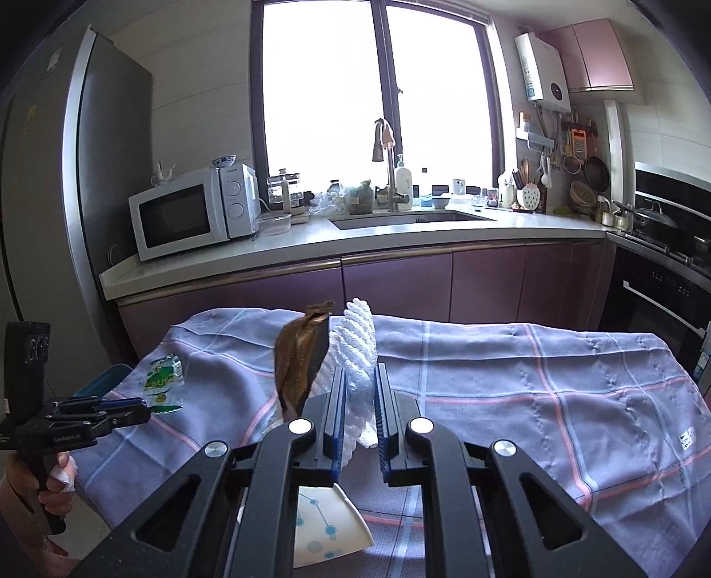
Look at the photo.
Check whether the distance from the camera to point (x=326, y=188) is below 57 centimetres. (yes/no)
No.
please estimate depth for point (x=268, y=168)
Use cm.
About 115.2 centimetres.
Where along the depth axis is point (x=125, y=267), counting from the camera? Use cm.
About 68.3 centimetres.
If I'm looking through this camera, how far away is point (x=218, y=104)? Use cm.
About 86.9 centimetres.
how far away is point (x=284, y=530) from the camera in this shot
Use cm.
About 4.0 centimetres.
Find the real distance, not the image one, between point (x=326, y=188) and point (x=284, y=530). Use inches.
About 54.5 inches.
